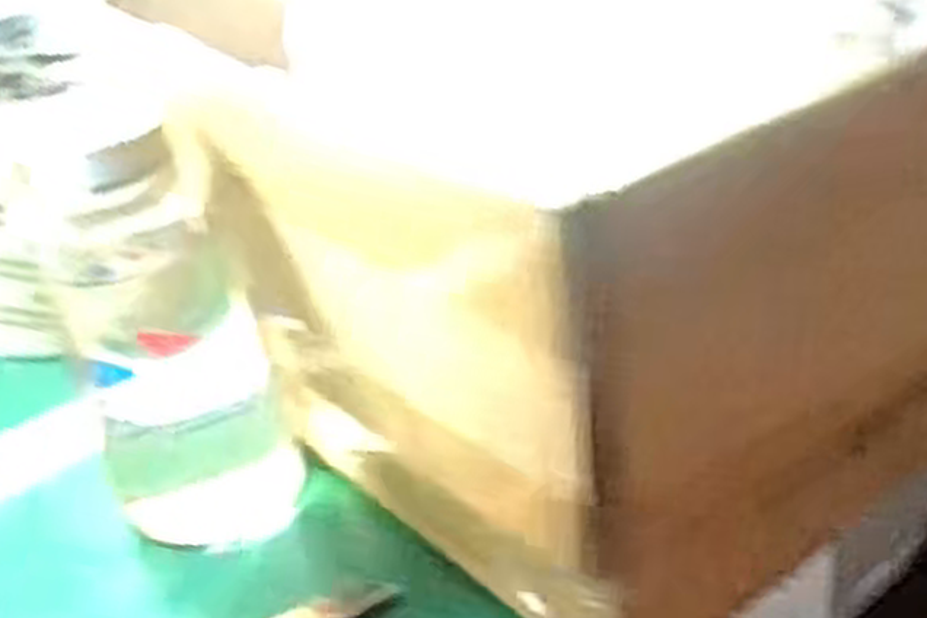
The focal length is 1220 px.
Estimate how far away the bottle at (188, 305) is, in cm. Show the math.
Edge pixels: (87, 145), (232, 548)
Real size ≈ 19.3 cm
Size in the image = √((232 - 87)² + (548 - 145)²) = 428 px
Distance = focal length × real size / size in the image = 1220 × 19.3 / 428 = 55.0 cm
